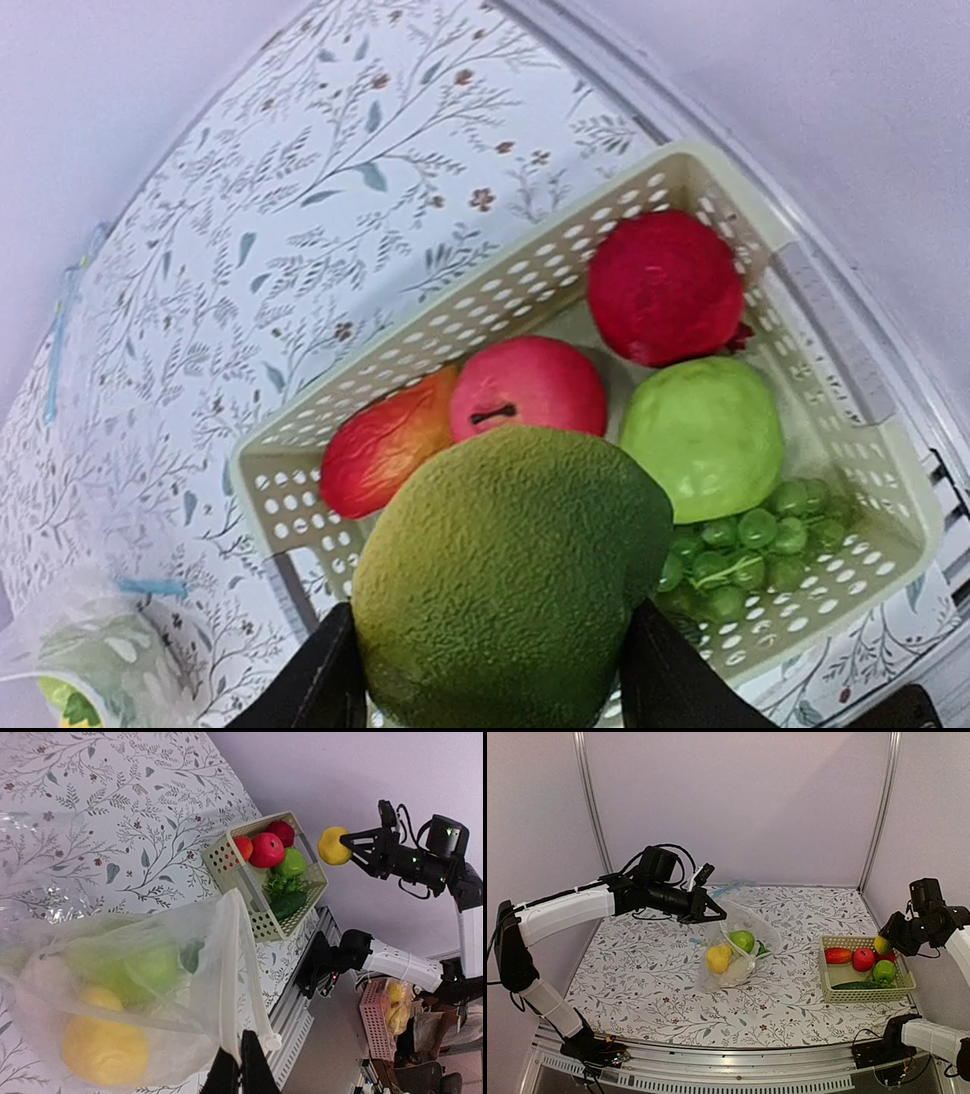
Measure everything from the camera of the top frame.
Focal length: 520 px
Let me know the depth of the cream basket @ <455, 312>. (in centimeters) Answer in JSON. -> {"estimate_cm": 23.9}
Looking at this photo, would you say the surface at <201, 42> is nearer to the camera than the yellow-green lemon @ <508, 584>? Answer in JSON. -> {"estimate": false}
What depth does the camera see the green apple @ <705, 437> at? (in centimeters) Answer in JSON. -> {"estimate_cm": 19.1}
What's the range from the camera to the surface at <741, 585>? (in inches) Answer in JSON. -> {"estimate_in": 7.8}
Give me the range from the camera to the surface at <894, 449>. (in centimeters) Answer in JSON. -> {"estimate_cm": 15.4}
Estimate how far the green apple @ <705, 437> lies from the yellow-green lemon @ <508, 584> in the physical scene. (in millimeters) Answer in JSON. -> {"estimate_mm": 143}
